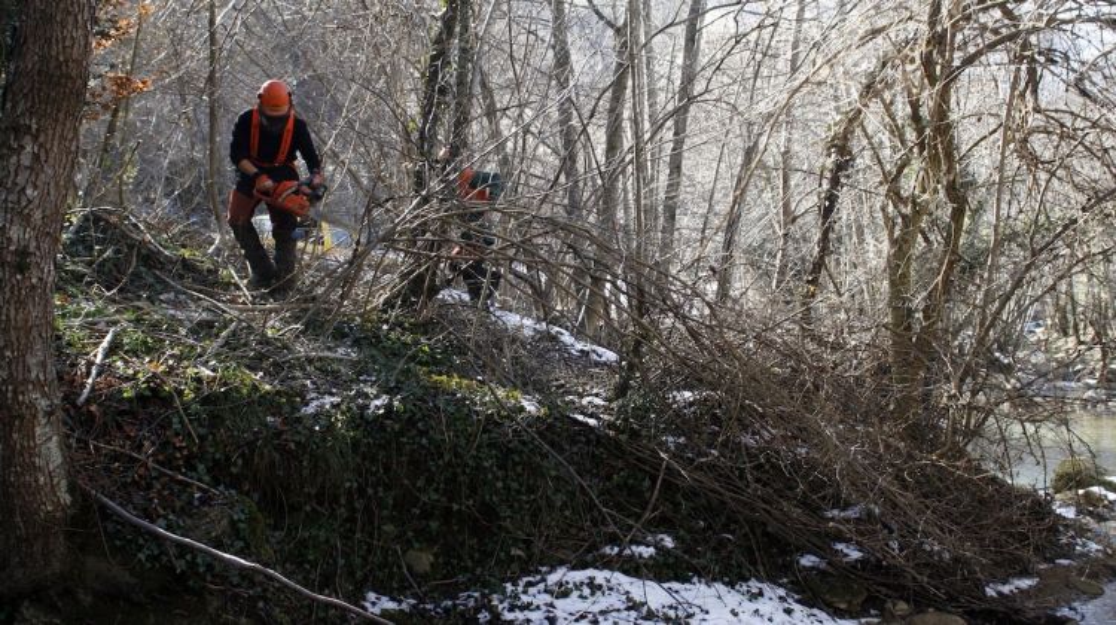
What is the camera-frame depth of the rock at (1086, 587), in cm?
822.7
